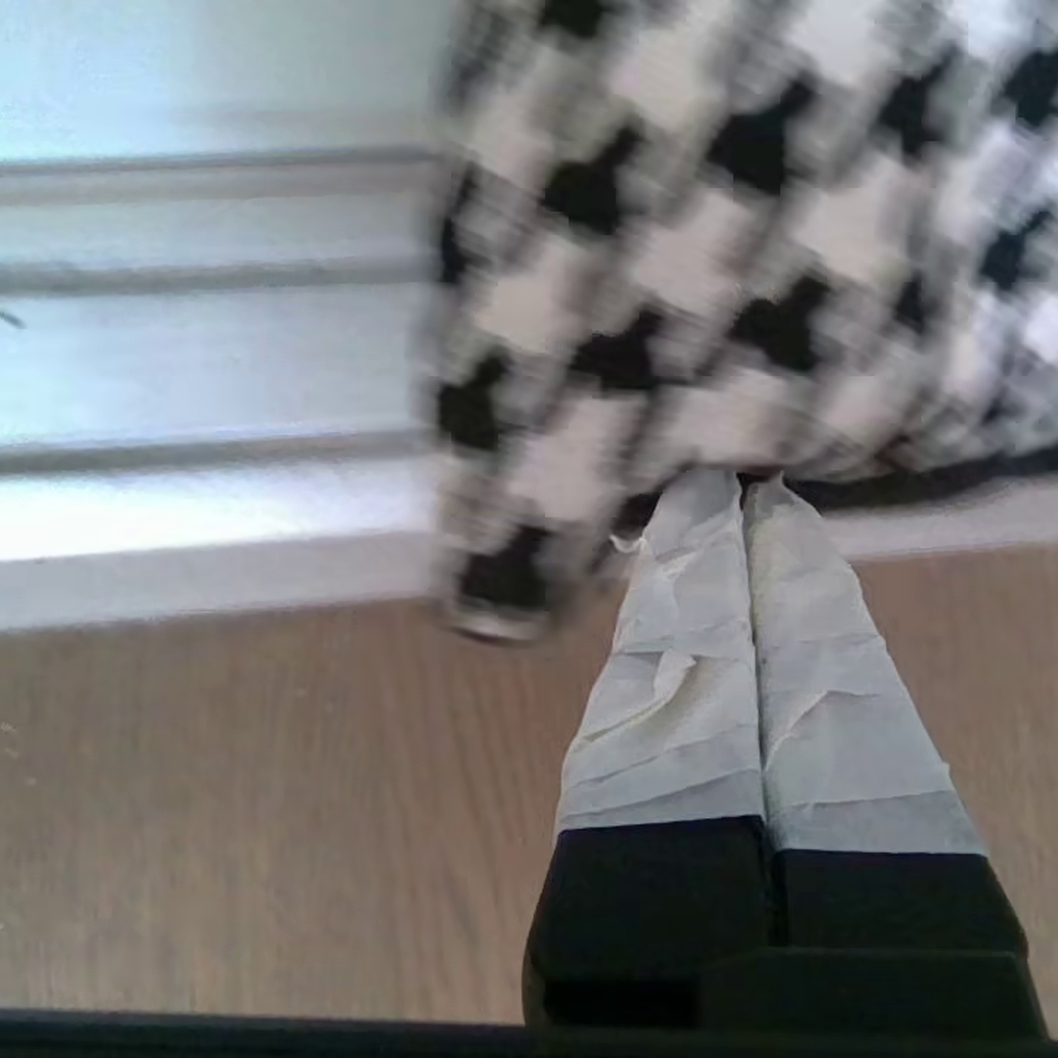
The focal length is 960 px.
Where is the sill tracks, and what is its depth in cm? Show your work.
Location: (83, 353)
Edges: (82, 172), (102, 619)
Apparent size = √((102 − 82)² + (619 − 172)²) = 447 px
Real size ≈ 10.8 cm
Depth = focal length × real size / apparent size = 960 × 10.8 / 447 = 23.2 cm
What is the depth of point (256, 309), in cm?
21.9
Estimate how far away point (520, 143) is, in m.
0.116
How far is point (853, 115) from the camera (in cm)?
11.5
